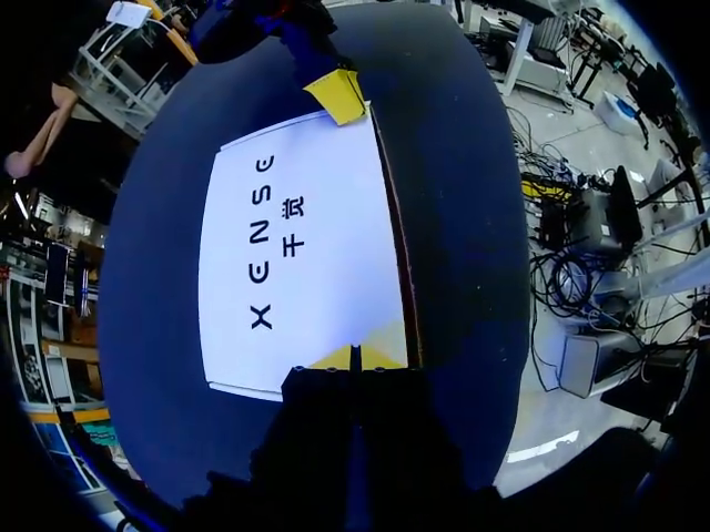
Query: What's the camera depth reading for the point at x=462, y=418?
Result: 128 mm
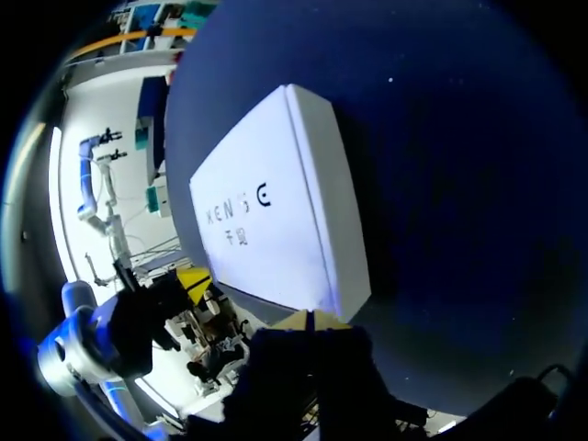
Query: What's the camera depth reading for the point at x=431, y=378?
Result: 109 mm
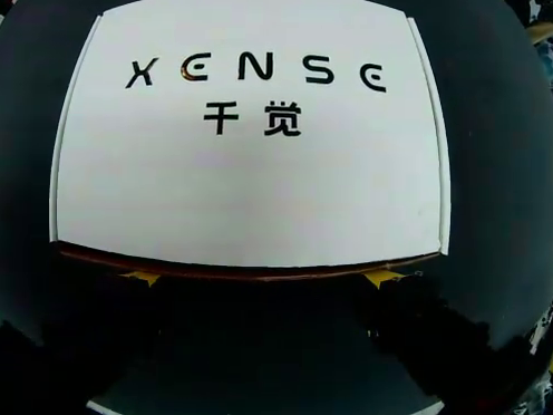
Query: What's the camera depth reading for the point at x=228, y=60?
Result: 82 mm
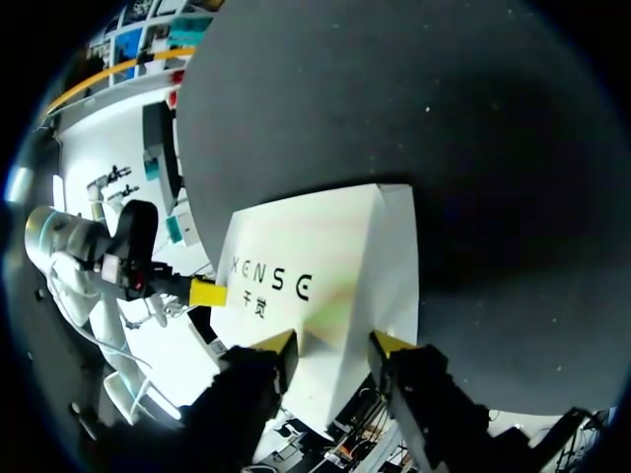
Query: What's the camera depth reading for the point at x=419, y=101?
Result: 92 mm
